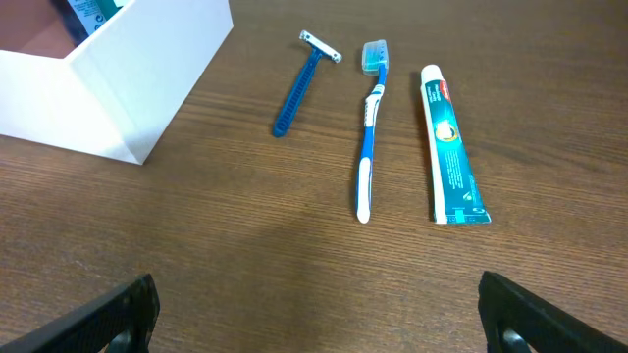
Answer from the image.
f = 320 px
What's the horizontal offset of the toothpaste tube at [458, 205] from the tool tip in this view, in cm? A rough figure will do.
10 centimeters to the right

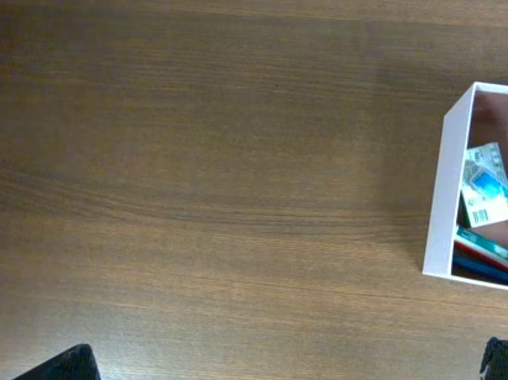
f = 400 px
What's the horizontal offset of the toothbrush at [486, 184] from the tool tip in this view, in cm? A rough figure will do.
20 centimeters to the right

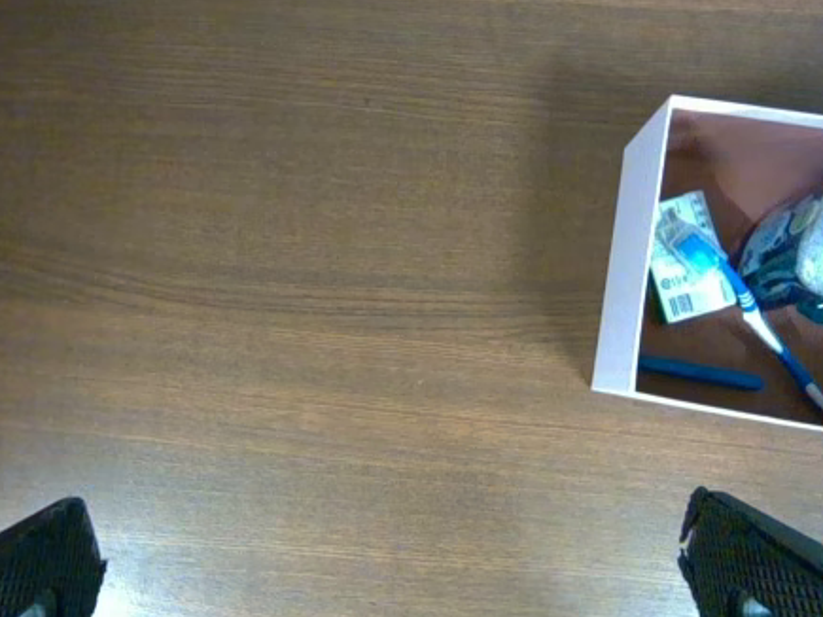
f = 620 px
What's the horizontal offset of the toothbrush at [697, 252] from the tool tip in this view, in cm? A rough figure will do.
20 centimeters to the right

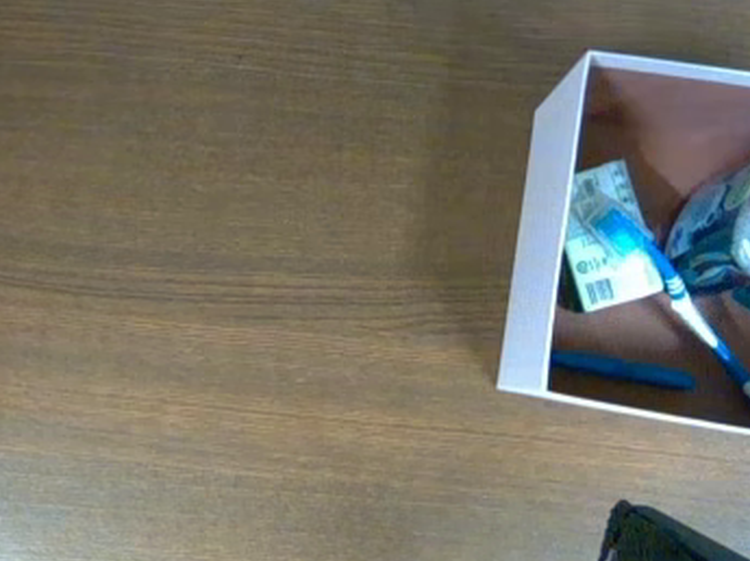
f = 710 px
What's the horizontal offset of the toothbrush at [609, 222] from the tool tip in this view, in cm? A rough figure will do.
20 centimeters to the right

